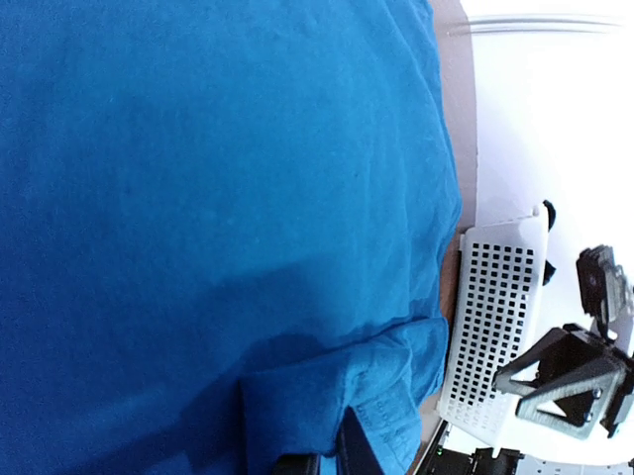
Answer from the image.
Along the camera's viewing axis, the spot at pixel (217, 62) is 7.6 centimetres out.
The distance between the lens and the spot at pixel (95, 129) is 5.3 centimetres.
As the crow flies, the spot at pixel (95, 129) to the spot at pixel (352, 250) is 11.1 centimetres.
